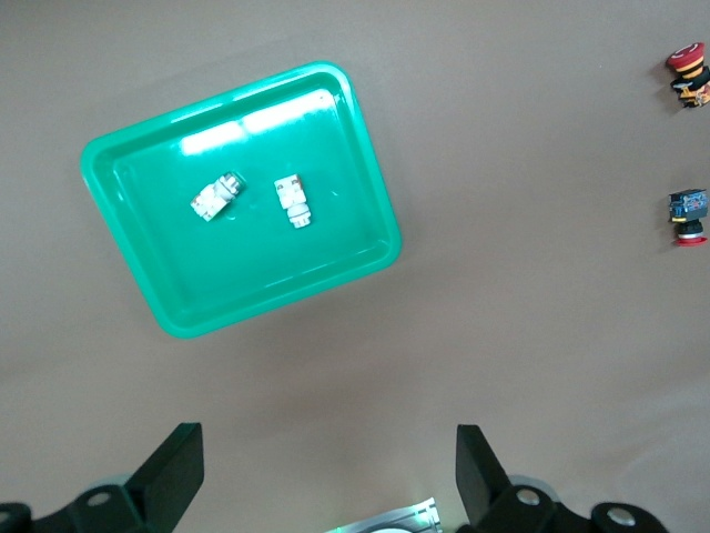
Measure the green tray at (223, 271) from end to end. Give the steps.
Actual size ≈ 33.1 cm
Edge pixels: (118, 246), (375, 156)
Apparent size = √((375 - 118)² + (246 - 156)²) = 272 px
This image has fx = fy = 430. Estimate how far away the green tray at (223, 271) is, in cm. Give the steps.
Depth = focal length · actual size / apparent size = 430 · 33.1 / 272 = 52.3 cm
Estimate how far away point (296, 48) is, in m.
0.515
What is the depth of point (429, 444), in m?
0.676
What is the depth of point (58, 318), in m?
0.561
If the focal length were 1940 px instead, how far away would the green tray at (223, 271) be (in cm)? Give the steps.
Depth = focal length · actual size / apparent size = 1940 · 33.1 / 272 = 236.1 cm
